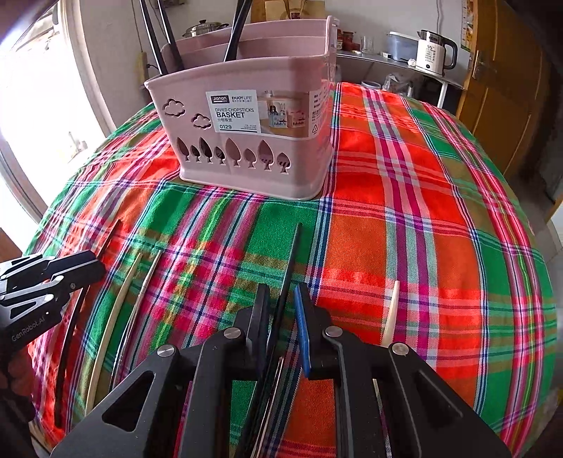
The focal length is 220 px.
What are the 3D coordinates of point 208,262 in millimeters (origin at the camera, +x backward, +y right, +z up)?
(-142, -49, -18)

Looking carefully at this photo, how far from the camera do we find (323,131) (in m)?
0.15

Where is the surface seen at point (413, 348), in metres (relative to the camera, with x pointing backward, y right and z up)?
(-0.098, 0.080, -0.067)

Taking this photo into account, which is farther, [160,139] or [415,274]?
[160,139]

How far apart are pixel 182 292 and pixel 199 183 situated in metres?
0.11

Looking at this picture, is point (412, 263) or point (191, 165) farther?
point (191, 165)

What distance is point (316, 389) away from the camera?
0.09 meters

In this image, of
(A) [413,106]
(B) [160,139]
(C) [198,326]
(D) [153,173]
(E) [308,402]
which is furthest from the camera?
(A) [413,106]

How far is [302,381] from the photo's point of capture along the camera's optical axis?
0.318 feet

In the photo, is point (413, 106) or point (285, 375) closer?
point (285, 375)

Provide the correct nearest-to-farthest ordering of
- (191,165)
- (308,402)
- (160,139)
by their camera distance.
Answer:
(308,402) < (191,165) < (160,139)

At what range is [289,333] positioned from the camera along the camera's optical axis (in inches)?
4.48

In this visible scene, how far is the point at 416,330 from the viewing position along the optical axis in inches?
4.07

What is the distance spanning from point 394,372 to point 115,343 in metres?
0.17

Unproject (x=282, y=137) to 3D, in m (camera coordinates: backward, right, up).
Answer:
(-0.134, 0.002, 0.066)

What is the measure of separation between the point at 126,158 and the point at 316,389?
1.154 feet

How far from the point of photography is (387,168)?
187mm

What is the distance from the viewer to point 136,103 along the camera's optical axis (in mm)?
959

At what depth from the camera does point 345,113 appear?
0.27 metres

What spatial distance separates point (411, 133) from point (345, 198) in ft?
0.63

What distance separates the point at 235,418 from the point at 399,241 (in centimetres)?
15.5

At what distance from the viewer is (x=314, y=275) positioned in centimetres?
13.3

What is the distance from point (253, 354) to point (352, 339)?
0.122ft
